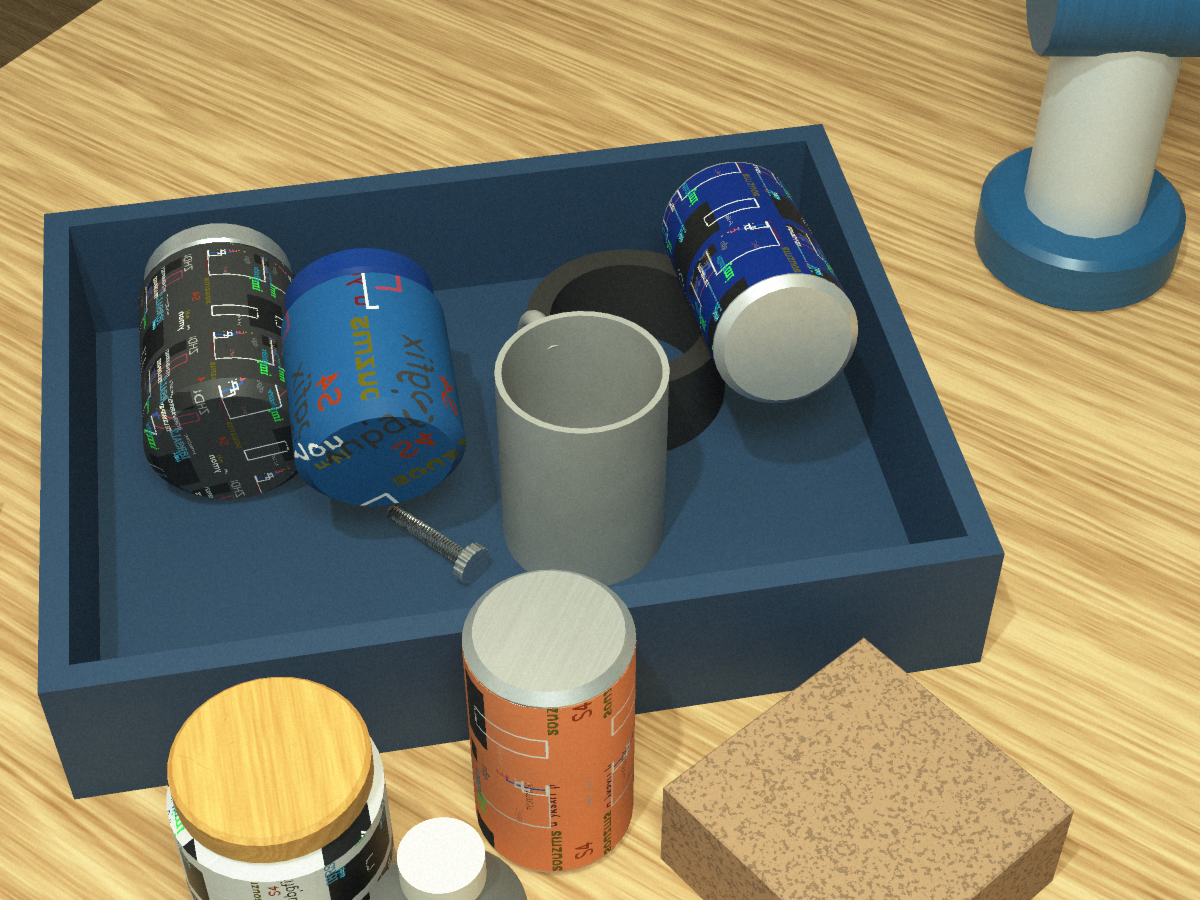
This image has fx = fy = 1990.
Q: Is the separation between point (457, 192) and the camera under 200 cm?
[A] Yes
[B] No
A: A
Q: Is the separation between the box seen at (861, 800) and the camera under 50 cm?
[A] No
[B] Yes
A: A
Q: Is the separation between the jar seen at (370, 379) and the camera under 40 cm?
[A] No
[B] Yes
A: A
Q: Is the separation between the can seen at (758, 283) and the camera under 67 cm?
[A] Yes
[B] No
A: B
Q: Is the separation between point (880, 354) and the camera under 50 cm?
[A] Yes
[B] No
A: B
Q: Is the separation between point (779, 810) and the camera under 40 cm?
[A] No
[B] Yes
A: A
